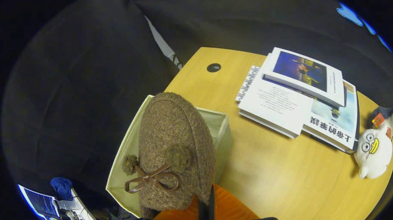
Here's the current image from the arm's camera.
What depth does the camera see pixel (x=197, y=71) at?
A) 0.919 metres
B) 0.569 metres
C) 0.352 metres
B
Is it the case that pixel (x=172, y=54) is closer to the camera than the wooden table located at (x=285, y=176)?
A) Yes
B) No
B
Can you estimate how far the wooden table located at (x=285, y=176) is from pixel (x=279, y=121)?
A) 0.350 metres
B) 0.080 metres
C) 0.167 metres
C
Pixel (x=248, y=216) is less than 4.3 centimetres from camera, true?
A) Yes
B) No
B
